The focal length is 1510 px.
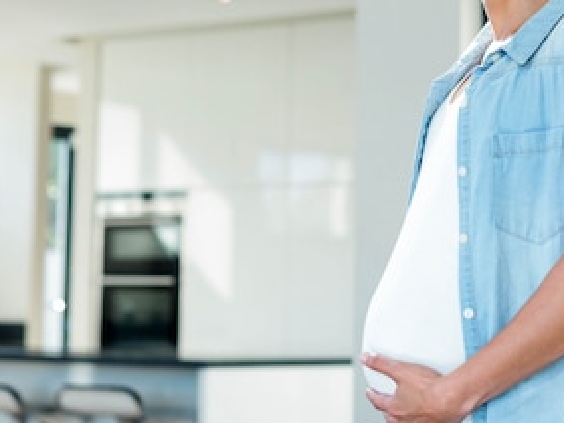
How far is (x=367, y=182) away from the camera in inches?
155

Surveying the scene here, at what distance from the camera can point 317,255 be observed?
8152mm

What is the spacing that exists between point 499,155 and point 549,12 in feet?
0.48

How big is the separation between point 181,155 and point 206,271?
2.28 feet

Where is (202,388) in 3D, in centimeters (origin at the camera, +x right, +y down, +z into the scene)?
(-29, 64, 552)

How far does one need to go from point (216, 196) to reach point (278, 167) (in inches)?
18.1

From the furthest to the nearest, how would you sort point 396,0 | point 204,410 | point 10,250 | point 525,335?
point 10,250 > point 204,410 > point 396,0 > point 525,335

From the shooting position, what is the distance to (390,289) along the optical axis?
4.65 feet

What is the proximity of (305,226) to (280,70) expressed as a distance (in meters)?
0.88

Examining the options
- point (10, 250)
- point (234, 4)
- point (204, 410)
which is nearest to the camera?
point (204, 410)

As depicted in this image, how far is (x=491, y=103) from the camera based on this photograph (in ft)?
4.41

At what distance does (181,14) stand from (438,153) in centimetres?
697

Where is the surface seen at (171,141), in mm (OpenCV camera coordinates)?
(-638, -405, 8737)

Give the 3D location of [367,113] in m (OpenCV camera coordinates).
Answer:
(0.22, -0.26, 3.94)

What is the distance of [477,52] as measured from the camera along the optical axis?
1495mm

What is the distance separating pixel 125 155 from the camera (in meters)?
8.93

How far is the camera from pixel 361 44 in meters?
3.94

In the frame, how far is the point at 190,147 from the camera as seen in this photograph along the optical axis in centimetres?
866

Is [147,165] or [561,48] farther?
[147,165]

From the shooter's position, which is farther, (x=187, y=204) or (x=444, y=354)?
(x=187, y=204)

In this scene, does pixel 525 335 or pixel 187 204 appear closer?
pixel 525 335

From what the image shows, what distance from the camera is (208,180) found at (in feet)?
28.2

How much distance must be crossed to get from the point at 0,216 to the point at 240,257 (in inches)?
85.1
